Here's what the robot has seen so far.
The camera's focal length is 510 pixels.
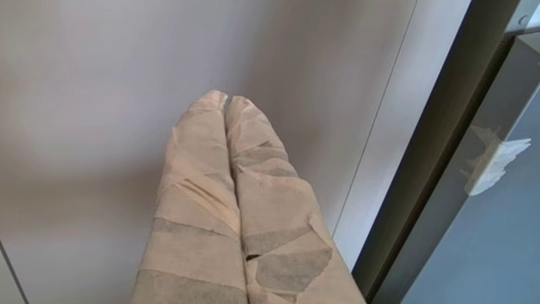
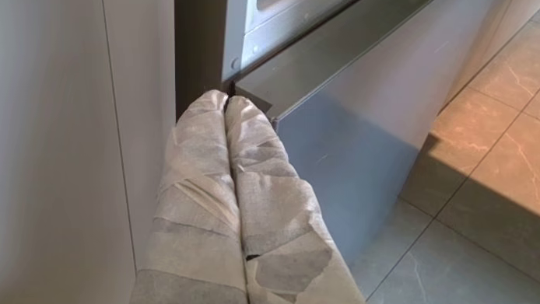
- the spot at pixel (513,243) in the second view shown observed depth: 141.6 cm
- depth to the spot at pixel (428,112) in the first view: 71.0 cm
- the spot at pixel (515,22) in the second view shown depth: 181.0 cm
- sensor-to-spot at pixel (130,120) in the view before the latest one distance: 48.3 cm
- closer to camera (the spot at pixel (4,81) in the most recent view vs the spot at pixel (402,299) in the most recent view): the spot at pixel (4,81) in the most recent view
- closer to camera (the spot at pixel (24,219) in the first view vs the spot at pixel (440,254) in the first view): the spot at pixel (24,219) in the first view
